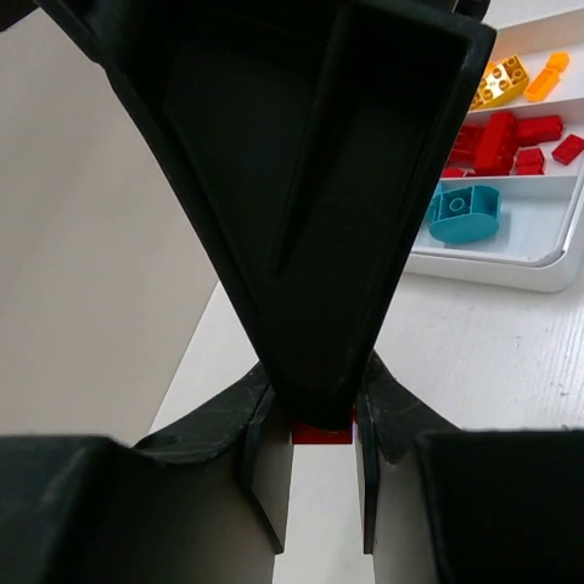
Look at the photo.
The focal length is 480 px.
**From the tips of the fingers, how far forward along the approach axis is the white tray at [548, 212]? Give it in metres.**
Looks like 0.231 m.

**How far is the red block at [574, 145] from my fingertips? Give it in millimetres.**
368 mm.

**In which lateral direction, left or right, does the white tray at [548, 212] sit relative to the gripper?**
Right.

